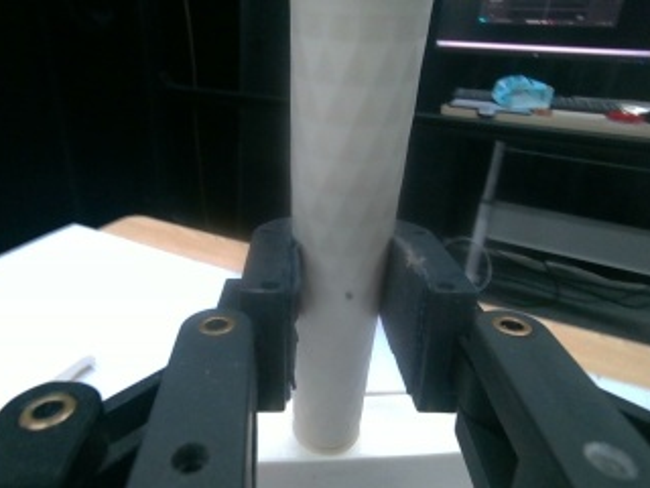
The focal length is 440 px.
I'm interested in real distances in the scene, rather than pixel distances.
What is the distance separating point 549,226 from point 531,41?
1.995 ft

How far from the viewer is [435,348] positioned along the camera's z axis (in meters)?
0.081

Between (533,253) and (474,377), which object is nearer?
(474,377)

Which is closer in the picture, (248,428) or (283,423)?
(248,428)

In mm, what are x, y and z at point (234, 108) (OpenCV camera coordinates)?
(-279, -414, 1340)

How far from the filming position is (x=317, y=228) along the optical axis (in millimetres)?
92

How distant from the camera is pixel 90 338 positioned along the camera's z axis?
0.361 metres

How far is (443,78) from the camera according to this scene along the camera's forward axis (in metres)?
1.482

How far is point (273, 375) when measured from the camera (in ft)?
0.268

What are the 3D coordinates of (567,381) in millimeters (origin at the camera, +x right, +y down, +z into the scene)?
(33, 19, 62)

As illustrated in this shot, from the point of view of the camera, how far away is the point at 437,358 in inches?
3.22

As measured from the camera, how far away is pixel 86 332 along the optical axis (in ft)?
1.206

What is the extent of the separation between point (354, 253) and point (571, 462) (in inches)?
2.10

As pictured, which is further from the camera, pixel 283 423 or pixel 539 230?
pixel 539 230

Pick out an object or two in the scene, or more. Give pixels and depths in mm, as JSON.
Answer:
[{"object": "brush handle", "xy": [346, 184], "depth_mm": 86}]

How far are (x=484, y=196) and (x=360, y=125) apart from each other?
1580 millimetres

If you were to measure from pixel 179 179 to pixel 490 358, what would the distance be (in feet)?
4.705

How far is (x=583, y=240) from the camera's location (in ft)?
5.057
